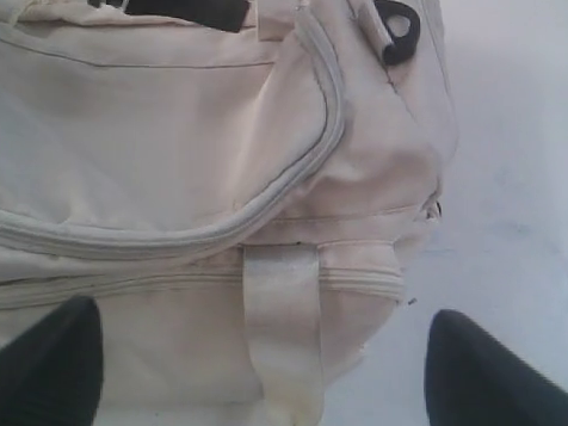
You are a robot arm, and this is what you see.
please estimate depth for the point at (349, 351)
(in centimeters) Round it. Write numbers in words.
twenty-eight centimetres
Estimate how far from the lens the point at (541, 253) is. (in centimeters) Round it. Write numbers in words.
forty-five centimetres
What distance separates the point at (238, 96) from the camera, in centimeters? Round it. Write numbers in words.
forty-two centimetres
Let me know the depth of the point at (462, 1). (in centimeters) Round it. Write numbers in words.
sixty-three centimetres
closer one? the point at (471, 263) / the point at (92, 413)
the point at (92, 413)
